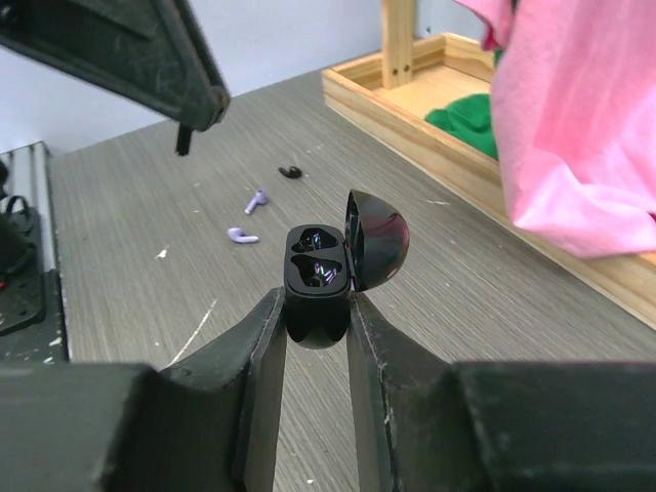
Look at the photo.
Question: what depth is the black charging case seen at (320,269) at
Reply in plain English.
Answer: From where the picture was taken, the black charging case seen at (320,269) is about 5.0 in away.

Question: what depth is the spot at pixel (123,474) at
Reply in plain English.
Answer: From where the picture was taken, the spot at pixel (123,474) is about 1.5 in away.

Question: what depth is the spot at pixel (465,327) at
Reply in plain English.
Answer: From where the picture was taken, the spot at pixel (465,327) is about 12.3 in away.

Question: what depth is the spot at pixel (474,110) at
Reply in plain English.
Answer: From where the picture was taken, the spot at pixel (474,110) is about 20.4 in away.

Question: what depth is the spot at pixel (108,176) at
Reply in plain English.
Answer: From where the picture was taken, the spot at pixel (108,176) is about 21.2 in away.

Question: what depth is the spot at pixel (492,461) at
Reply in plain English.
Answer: From where the picture was taken, the spot at pixel (492,461) is about 1.1 in away.

